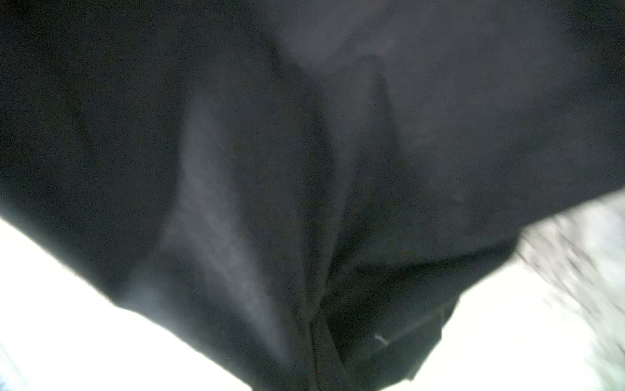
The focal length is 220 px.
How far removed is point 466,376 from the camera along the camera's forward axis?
0.535ft

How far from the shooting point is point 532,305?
0.485 feet

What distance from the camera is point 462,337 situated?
0.160 meters

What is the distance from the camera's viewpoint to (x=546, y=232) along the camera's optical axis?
13.8 centimetres

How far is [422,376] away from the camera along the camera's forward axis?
0.170m

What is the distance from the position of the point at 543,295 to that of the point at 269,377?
7.51 inches

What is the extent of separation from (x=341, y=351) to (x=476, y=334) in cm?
11.7

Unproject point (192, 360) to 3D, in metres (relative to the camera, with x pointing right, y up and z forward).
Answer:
(-0.110, -0.155, 0.213)

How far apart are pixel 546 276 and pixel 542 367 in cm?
6.3

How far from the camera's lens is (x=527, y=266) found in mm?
145

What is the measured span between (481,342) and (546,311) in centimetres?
4.5

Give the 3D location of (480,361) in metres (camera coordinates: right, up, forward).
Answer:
(0.129, -0.117, 0.160)

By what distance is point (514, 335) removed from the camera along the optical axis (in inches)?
6.01

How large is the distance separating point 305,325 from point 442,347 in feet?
0.469

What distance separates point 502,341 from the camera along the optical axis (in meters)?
0.155

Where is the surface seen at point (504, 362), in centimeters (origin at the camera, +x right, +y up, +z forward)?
(14.3, -11.5, 15.6)

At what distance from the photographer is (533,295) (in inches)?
5.78
